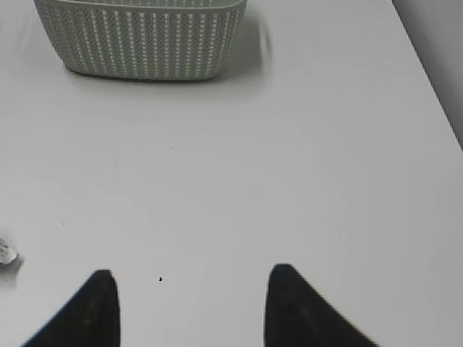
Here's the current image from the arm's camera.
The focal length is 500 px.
Am I, at my fingertips, closer than 20 centimetres to the basket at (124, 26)? Answer yes or no. no
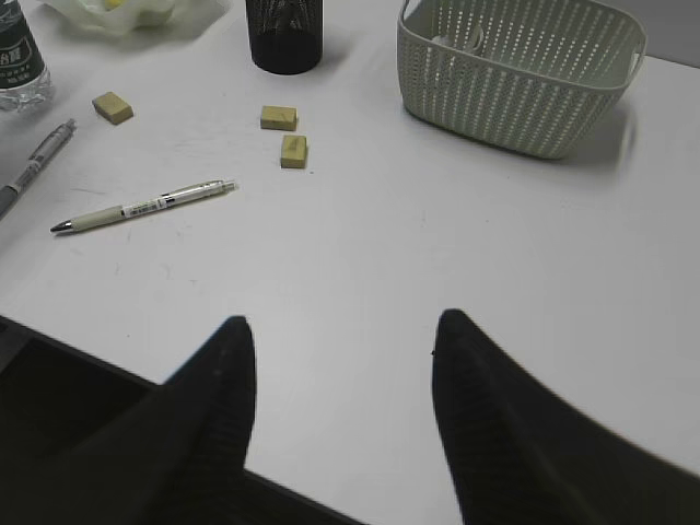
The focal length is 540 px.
Am I, at my fingertips, closer than 20 centimetres to the basket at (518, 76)? Answer yes or no. no
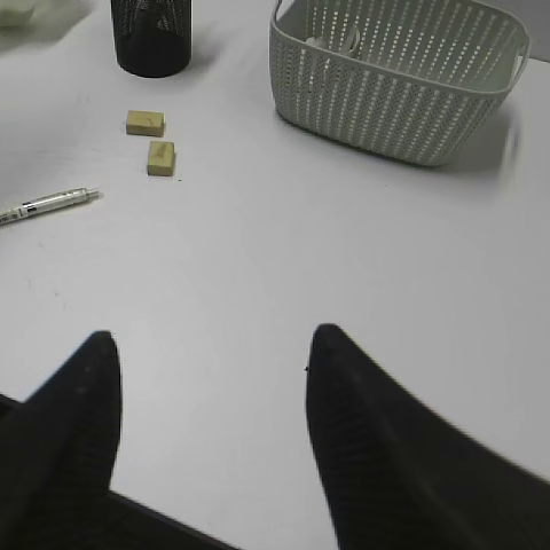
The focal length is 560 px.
Am I, at my fingertips, closer than 20 centimetres to the basket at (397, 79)? Answer yes or no. no
